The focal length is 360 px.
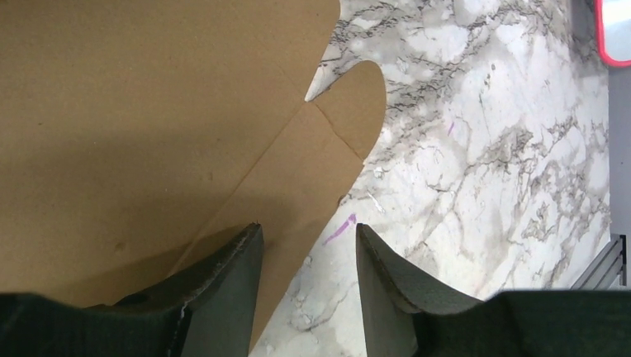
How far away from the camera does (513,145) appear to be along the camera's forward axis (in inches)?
12.58

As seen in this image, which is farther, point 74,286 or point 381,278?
point 74,286

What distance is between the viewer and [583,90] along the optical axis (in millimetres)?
443

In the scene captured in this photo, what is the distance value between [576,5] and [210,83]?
47.7cm

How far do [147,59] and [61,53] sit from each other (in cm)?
2.5

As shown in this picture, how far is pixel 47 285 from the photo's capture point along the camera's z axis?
0.112 meters

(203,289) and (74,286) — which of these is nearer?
(203,289)

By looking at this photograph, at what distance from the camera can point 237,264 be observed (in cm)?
10.5

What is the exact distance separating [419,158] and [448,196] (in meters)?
0.045

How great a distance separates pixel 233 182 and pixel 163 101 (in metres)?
0.041

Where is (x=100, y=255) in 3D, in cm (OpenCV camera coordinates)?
(-7.2, 2.6, 12.0)

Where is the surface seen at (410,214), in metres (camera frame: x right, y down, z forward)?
(0.061, 0.023, 0.227)

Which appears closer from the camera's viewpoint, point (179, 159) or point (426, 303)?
point (426, 303)

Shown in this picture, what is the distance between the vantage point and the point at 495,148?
298 mm

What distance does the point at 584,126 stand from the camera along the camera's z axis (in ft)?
1.480

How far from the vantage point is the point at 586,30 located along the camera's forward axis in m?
0.445

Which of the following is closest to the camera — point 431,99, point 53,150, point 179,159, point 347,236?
point 53,150

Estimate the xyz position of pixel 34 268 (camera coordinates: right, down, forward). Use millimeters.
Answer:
(-86, 27, 110)

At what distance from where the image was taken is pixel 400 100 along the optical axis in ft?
0.715

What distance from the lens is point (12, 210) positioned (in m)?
0.107

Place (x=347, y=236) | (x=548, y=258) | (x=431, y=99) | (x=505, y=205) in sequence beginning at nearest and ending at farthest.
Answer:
(x=347, y=236) → (x=431, y=99) → (x=505, y=205) → (x=548, y=258)

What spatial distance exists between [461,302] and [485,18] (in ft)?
0.913

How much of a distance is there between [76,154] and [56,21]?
0.135ft
